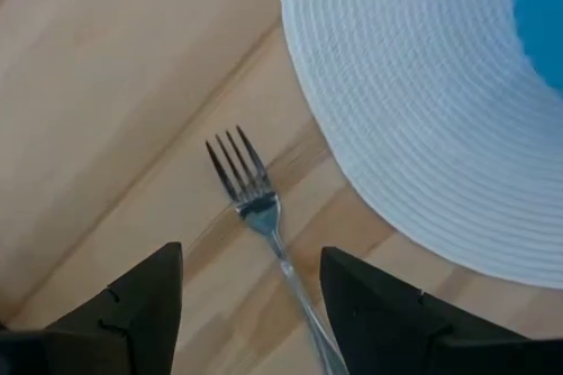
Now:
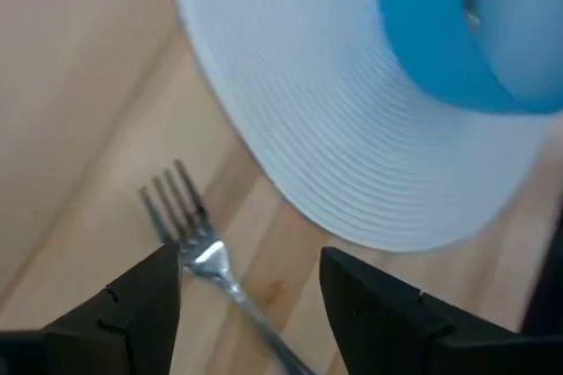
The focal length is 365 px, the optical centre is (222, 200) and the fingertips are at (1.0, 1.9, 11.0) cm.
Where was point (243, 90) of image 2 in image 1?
[325, 77]
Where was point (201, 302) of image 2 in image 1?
[249, 251]
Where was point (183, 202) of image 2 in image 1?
[246, 166]
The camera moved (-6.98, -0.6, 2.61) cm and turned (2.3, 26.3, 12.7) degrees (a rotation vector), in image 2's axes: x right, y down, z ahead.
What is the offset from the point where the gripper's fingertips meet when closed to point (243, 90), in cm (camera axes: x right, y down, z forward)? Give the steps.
Match in image 1: (325, 77)
Lens distortion: small
Without the rotation = (325, 77) rotated by (-2.3, -26.3, -12.7) degrees = (128, 93)
Parallax in x = 128 − 243 = -115 px
Pixels from centre = 128 − 222 = -94 px
Depth = (focal length × move right − pixels from centre × move ahead) / parallax = (365 × (-6.98) − (-94) × 2.61) / (-115) = (-2547.7 − (-245.34)) / (-115) = -2302.36 / (-115) = 20.0 cm
Right of the camera = (x − centre x) × depth / focal length = (243 − 222) × 20.0 / 365 = 1.2 cm
Down from the camera = (y − centre y) × depth / focal length = (90 − 200) × 20.0 / 365 = -6.0 cm
Offset = (right, down, depth) − fingertips = (1.2, -6.0, 20.0) − (1.0, 1.9, 11.0) = (0.2, -7.9, 9.0) cm
Between the fingers? no
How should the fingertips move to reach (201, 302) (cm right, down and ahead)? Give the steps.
Match in image 1: (249, 251)
Lens distortion: small
Without the rotation = (249, 251) rotated by (-2.3, -26.3, -12.7) degrees = (89, 282)
Parallax in x = 89 − 201 = -112 px
Pixels from centre = 89 − 222 = -133 px
Depth = (focal length × move right − pixels from centre × move ahead) / parallax = (365 × (-6.98) − (-133) × 2.61) / (-112) = (-2547.7 − (-347.13)) / (-112) = -2200.57 / (-112) = 19.6 cm
Right of the camera = (x − centre x) × depth / focal length = (201 − 222) × 19.6 / 365 = -1.1 cm
Down from the camera = (y − centre y) × depth / focal length = (302 − 200) × 19.6 / 365 = 5.5 cm
Offset = (right, down, depth) − fingertips = (-1.1, 5.5, 19.6) − (1.0, 1.9, 11.0) = (-2.1, 3.6, 8.6) cm
Between the fingers? no
